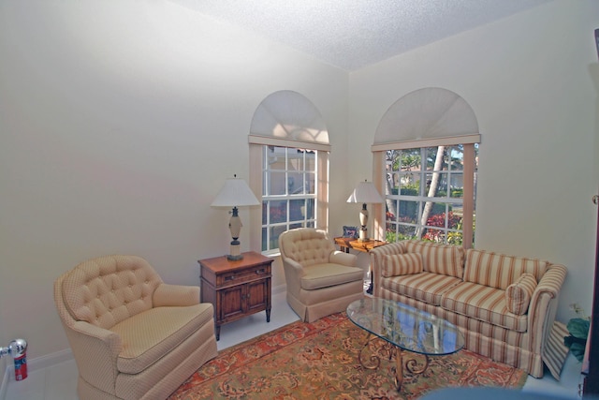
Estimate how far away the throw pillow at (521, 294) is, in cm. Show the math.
Opposite edges: (526, 273), (511, 313)
Physical size ~ 36.4 cm
Size in pixels = sqrt((526 - 511)**2 + (313 - 273)**2) = 43 px
Focal length ~ 300 px
Distance from the camera = focal length * physical size / size in pixels = 300 * 36.4 / 43 = 254.0 cm
